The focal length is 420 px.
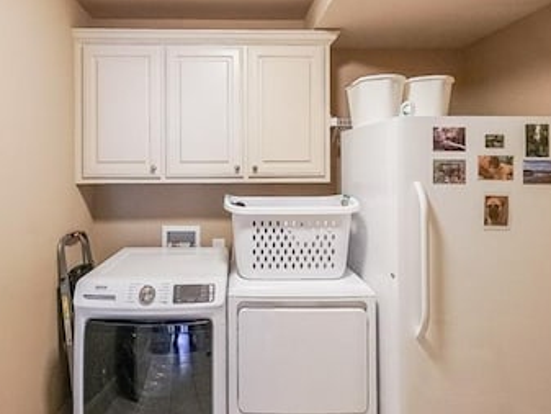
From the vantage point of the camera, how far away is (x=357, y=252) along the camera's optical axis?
223cm

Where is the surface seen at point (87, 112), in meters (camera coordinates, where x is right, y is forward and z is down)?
(-1.05, 2.18, -0.53)

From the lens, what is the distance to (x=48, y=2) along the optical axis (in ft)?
5.86

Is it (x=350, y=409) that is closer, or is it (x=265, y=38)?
(x=350, y=409)

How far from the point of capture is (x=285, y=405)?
187 cm

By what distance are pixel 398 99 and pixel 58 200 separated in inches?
70.8

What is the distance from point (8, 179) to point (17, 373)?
0.79 m

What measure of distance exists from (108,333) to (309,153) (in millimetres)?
1393

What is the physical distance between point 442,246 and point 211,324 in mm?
988

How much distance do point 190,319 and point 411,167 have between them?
110 cm

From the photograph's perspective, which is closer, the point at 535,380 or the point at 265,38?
the point at 535,380

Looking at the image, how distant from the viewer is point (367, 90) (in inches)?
85.1

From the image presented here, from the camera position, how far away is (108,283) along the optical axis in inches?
69.7

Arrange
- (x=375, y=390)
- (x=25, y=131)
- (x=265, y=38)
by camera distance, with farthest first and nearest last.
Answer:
(x=265, y=38)
(x=375, y=390)
(x=25, y=131)

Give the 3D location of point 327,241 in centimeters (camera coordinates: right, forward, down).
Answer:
(24, 208, 15)

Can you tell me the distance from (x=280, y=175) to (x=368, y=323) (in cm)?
91

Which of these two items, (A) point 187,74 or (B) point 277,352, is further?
(A) point 187,74

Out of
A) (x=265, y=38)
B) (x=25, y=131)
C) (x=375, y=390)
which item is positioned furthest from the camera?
(x=265, y=38)

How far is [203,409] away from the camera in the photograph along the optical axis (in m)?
1.84

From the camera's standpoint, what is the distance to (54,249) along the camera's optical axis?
1.97 m

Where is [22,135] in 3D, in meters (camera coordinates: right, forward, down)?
(-1.05, 1.60, -0.30)

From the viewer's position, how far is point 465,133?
1.71m

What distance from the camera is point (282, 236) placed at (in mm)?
2062
